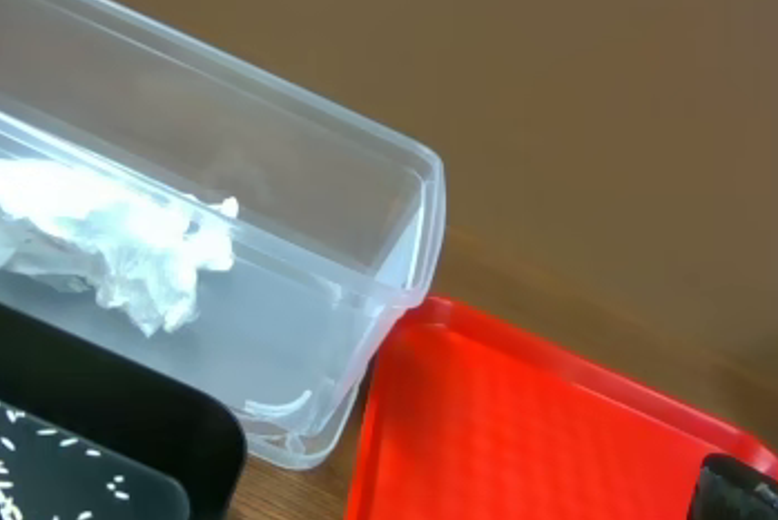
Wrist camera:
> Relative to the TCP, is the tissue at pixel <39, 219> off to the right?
no
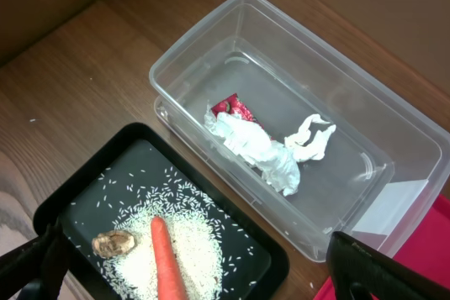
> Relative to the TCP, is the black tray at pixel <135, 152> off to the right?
no
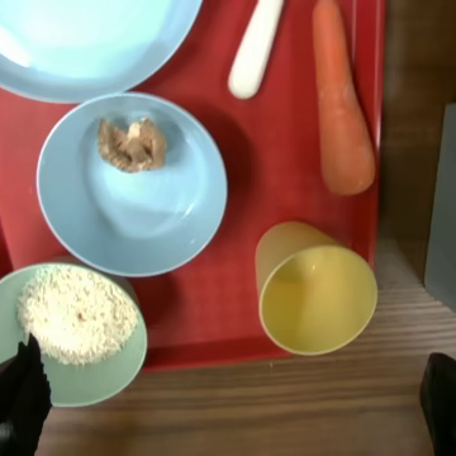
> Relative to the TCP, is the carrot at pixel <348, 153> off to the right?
yes
